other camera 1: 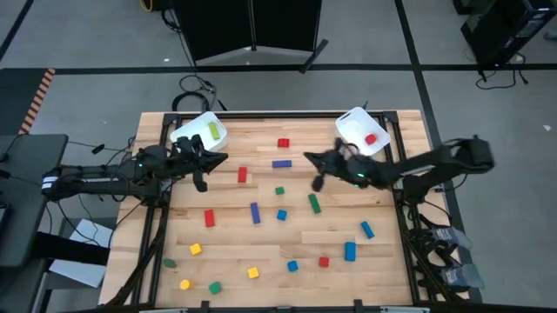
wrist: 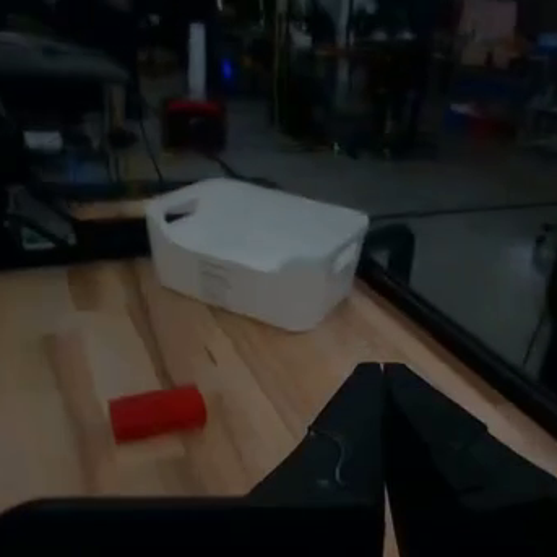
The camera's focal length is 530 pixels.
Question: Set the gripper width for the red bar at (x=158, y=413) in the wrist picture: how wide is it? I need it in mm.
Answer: 29

